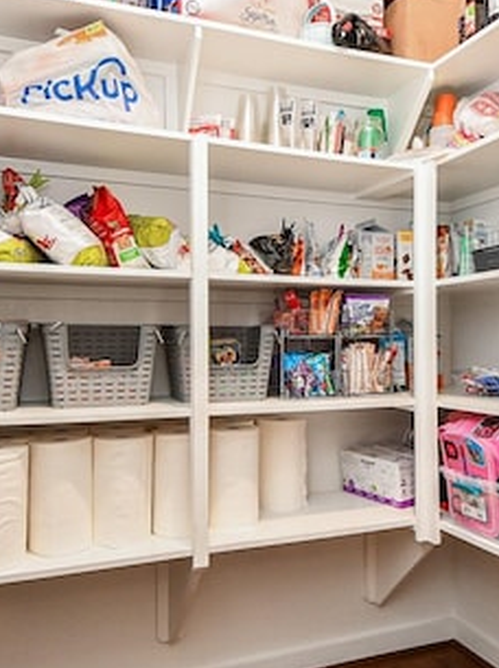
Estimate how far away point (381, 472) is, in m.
2.066
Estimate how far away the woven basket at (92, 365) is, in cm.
168.4
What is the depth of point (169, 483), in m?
1.745
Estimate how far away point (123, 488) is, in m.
1.692
